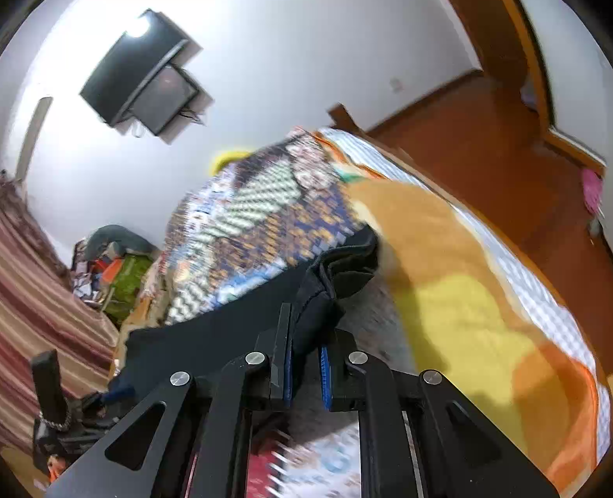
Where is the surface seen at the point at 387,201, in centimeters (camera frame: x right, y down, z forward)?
(10.0, -5.9, 28.4)

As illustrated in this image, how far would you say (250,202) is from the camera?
523 millimetres

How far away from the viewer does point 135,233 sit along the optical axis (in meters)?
1.595

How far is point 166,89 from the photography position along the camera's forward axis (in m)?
1.019

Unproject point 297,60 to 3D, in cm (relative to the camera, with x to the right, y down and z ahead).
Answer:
(-4.9, -116.3, 115.4)

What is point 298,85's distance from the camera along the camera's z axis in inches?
49.80

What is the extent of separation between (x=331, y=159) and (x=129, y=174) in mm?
1600

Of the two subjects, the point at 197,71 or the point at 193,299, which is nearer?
the point at 193,299

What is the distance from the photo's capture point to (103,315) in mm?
1375

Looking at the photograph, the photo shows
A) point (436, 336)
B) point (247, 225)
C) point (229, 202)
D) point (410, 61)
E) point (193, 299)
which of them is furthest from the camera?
point (410, 61)

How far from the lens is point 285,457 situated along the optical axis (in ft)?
0.433

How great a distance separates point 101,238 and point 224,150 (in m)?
1.175

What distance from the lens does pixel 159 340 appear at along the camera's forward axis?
1.028ft

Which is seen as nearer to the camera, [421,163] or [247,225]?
[247,225]

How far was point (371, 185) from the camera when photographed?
31.7 cm

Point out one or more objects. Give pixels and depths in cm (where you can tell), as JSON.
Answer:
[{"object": "black pants", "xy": [332, 283]}, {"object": "yellow-orange blanket", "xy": [465, 307], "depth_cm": 17.1}]

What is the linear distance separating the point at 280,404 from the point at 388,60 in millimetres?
1868

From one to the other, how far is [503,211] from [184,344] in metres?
1.061
